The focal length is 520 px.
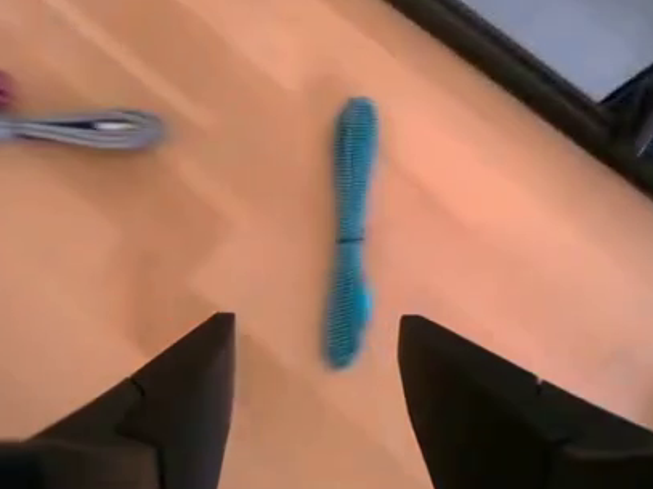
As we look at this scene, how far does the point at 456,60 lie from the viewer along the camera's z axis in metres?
0.376

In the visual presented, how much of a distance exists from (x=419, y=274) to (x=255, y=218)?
0.358 ft

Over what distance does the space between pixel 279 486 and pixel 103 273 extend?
162 mm

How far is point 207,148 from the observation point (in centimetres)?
33.0

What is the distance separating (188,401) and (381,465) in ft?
0.879

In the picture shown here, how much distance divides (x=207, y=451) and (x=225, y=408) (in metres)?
0.014

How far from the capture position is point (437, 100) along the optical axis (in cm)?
36.6

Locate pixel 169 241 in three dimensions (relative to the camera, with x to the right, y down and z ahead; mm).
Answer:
(-97, -2, 313)

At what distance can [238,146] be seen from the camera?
334 millimetres

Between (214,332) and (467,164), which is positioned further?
(467,164)

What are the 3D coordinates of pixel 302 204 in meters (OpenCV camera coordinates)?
(-0.016, -0.026, 0.333)

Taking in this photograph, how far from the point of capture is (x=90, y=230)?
0.306 meters

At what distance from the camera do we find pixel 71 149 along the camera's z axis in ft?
1.030

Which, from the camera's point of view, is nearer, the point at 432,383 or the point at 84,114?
the point at 432,383

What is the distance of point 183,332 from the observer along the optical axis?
30.3 centimetres

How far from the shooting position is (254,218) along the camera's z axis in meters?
0.326

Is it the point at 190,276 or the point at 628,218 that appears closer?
the point at 190,276
